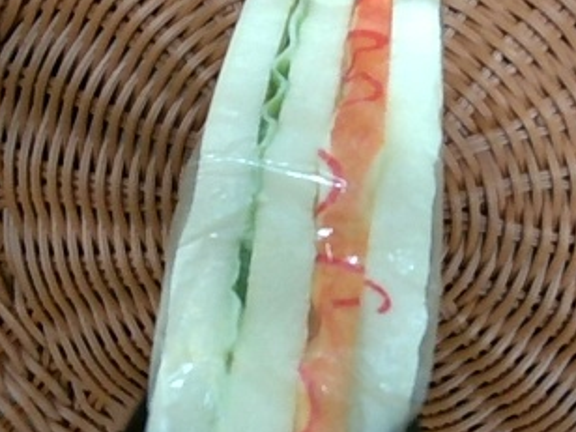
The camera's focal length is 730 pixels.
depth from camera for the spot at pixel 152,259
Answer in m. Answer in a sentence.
In this image, the depth of the spot at pixel 152,259 is roughly 0.222 meters.
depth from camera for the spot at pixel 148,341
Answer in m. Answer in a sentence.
In this image, the depth of the spot at pixel 148,341 is roughly 0.229 meters.
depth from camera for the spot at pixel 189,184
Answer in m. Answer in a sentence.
In this image, the depth of the spot at pixel 189,184 is roughly 0.153 meters.
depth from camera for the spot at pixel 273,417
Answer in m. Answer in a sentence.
In this image, the depth of the spot at pixel 273,417 is roughly 0.124 meters.
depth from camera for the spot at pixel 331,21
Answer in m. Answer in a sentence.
In this image, the depth of the spot at pixel 331,21 is roughly 0.164 meters.
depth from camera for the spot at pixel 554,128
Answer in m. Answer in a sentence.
In this image, the depth of the spot at pixel 554,128 is roughly 0.197 meters.
